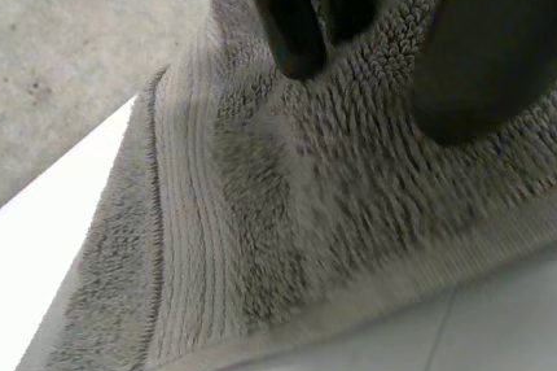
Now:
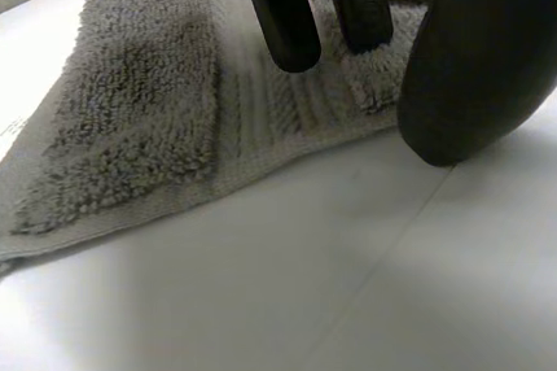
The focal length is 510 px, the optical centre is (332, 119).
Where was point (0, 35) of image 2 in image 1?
[4, 235]
